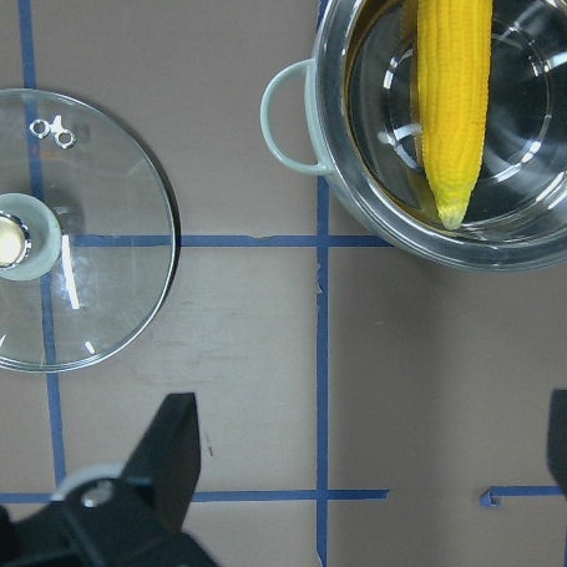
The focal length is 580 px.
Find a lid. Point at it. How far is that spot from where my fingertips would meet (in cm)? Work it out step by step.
Where the fingertips would meet: pixel (372, 407), depth ≈ 15.9 cm
Lid: pixel (50, 242), depth ≈ 46.1 cm
Forward = object depth − fingertip depth = 46.1 − 15.9 = 30.2 cm
Right of the fingertips ≈ -23.3 cm
Down from the fingertips ≈ -5.7 cm
Distance = √(forward² + right² + down²) = √(30.2² + (-23.3)² + (-5.7)²) = 38.6 cm
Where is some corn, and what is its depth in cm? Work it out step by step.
Position in the image: (454, 13)
Edges: (417, 98), (487, 100)
Size in the image = √((487 − 417)² + (100 − 98)²) = 70 px
Actual size ≈ 4.8 cm
Depth = focal length × actual size / size in the image = 580 × 4.8 / 70 = 39.8 cm
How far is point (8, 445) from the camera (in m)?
0.53
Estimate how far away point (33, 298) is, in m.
0.51
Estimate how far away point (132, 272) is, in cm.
50.5
